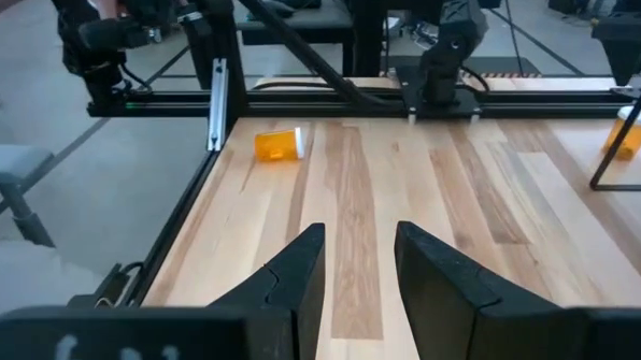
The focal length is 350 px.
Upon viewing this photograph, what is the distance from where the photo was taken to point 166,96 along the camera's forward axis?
67.1 cm

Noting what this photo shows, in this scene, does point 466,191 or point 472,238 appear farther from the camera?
point 466,191

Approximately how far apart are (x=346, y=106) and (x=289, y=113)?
0.335ft

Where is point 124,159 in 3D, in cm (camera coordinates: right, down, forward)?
(-113.8, -11.9, 202.8)

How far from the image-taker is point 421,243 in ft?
0.287

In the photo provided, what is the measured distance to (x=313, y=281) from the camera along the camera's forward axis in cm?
7.5

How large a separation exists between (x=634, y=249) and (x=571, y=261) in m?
0.077

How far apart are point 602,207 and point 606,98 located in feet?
1.036

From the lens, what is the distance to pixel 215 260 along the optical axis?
0.378m

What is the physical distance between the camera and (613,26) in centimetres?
38.1

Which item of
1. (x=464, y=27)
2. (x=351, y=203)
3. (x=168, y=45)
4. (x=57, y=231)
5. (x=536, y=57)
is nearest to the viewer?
(x=351, y=203)

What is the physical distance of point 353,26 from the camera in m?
0.906

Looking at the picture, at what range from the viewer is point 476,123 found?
0.590 m

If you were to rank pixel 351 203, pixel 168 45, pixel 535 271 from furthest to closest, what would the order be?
1. pixel 168 45
2. pixel 351 203
3. pixel 535 271

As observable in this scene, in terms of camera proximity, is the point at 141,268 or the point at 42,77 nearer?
the point at 141,268

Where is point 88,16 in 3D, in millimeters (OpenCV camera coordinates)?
(-370, -261, 555)

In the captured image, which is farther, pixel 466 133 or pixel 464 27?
pixel 466 133

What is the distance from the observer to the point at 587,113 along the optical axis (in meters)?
0.587

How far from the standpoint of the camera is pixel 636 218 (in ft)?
1.323

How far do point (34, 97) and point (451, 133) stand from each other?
3.309 metres

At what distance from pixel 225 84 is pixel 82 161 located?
191.6cm

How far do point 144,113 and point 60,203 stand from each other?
1488 mm

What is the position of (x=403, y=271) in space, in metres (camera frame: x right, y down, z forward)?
(0.022, 0.024, 0.093)
